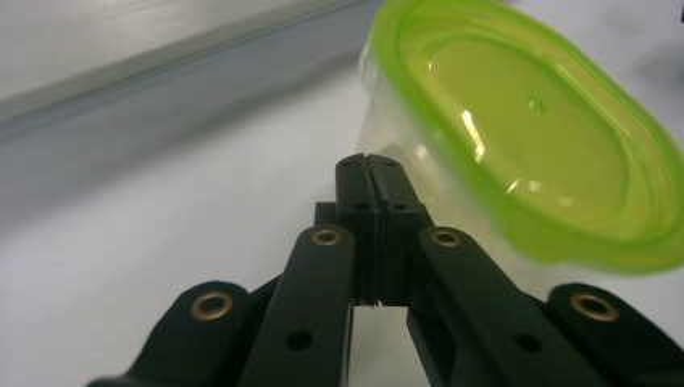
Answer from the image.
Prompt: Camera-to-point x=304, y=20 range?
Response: 0.194 m

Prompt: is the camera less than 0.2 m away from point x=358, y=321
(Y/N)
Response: Y

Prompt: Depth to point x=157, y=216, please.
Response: 0.132 m

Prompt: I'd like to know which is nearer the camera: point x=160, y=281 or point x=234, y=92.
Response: Point x=160, y=281

